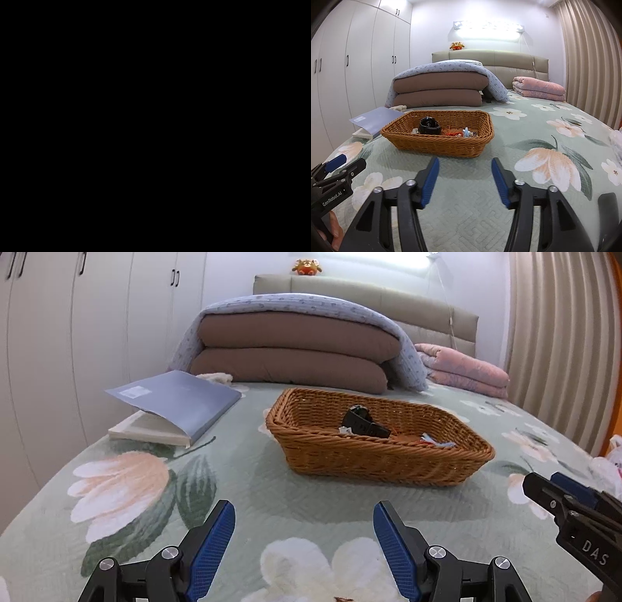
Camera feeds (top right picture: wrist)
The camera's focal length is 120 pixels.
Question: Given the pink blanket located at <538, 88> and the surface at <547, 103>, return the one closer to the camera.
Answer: The surface at <547, 103> sits closer.

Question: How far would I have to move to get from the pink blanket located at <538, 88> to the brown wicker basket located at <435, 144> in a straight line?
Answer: Estimated: 126.2cm.

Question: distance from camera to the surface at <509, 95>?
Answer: It's about 112.8cm away.

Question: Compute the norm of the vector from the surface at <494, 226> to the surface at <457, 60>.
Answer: Just about 137.0cm.

